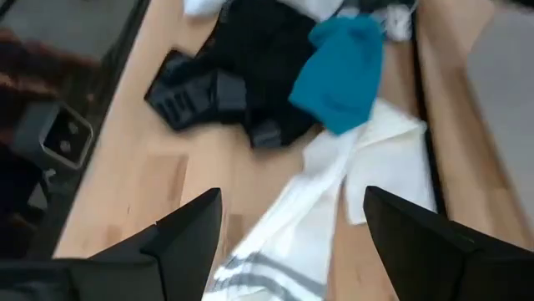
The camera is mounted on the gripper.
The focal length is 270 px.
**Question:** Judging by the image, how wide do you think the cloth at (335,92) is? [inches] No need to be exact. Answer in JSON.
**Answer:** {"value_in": 3}

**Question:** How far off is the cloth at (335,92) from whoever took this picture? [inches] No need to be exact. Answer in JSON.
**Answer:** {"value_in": 10}

